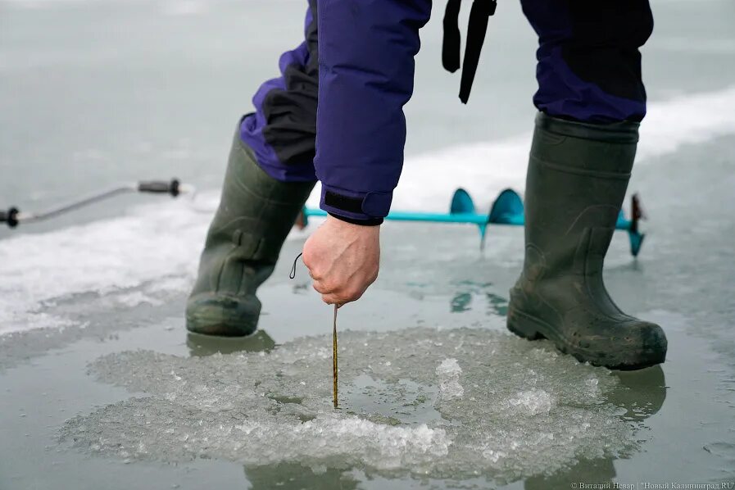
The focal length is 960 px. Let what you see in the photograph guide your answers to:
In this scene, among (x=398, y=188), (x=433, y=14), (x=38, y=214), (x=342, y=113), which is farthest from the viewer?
(x=433, y=14)

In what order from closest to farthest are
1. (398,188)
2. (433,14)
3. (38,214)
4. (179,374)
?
(179,374), (38,214), (398,188), (433,14)

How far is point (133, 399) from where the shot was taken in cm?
175

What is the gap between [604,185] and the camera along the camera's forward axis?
1965 millimetres

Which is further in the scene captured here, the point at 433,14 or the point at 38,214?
the point at 433,14

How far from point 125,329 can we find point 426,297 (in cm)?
73

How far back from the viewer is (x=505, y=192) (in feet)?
8.65

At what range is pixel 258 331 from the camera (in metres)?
2.19

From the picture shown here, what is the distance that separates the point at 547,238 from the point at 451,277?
0.54 m

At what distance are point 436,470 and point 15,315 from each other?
3.85 feet

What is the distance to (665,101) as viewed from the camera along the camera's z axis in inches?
193

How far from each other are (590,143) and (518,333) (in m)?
0.45

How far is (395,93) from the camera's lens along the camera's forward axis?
4.99 feet

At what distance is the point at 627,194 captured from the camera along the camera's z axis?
10.9 feet

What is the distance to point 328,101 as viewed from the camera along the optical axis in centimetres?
154

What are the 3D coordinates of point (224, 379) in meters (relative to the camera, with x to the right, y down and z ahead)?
(-0.28, 0.26, 1.85)

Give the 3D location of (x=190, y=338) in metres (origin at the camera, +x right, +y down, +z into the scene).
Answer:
(-0.39, 0.21, 2.13)

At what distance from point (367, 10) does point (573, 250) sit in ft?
2.56

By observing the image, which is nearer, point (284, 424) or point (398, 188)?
point (284, 424)

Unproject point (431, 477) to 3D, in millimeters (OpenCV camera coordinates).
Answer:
(97, 352, 1463)

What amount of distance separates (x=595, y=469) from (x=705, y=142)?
2.81 metres

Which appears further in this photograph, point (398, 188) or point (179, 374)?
point (398, 188)

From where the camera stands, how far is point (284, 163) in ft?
6.74
